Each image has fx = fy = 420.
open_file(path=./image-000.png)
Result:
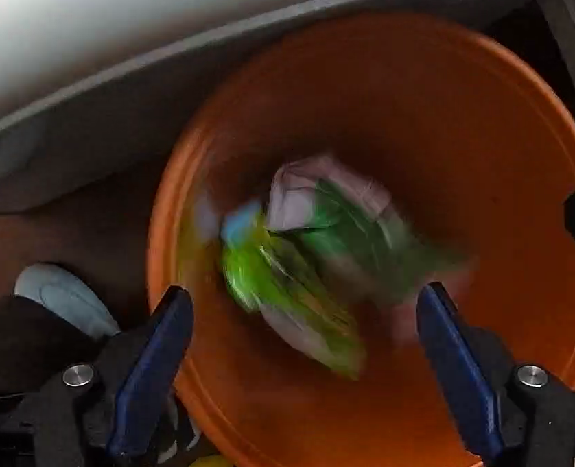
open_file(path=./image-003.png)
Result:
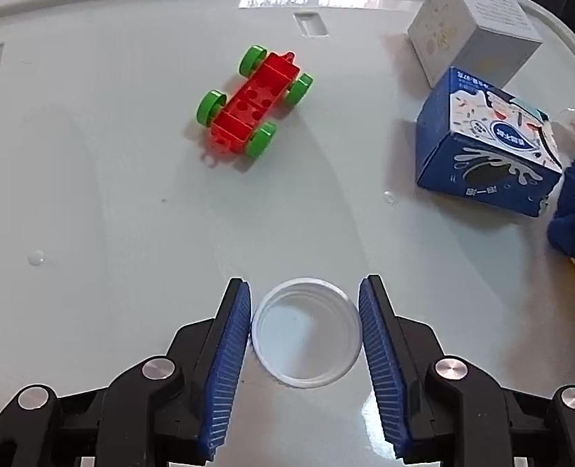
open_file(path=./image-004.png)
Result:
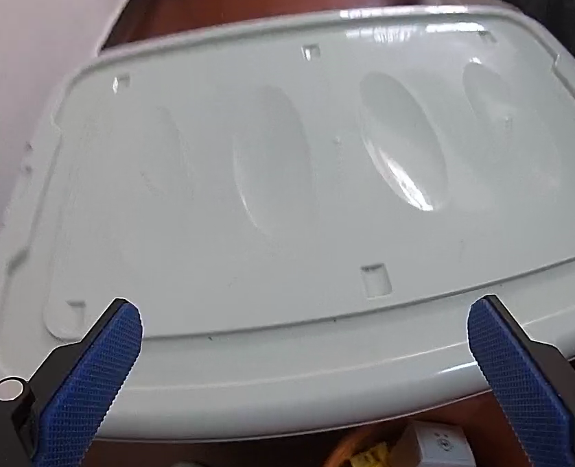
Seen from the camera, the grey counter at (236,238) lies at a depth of 292 millimetres.
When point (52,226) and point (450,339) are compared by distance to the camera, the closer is point (450,339).
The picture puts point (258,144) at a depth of 343 millimetres.
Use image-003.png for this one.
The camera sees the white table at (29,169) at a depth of 184 millimetres.
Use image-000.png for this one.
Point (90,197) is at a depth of 434 millimetres.
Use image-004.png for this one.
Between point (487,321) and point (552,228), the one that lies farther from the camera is point (552,228).
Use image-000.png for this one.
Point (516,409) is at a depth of 70 millimetres.
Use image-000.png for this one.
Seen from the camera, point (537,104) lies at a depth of 206 millimetres.
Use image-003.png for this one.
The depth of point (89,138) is 199 millimetres.
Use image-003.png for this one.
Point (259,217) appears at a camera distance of 196 millimetres.
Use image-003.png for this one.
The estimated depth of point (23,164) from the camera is 184 millimetres.
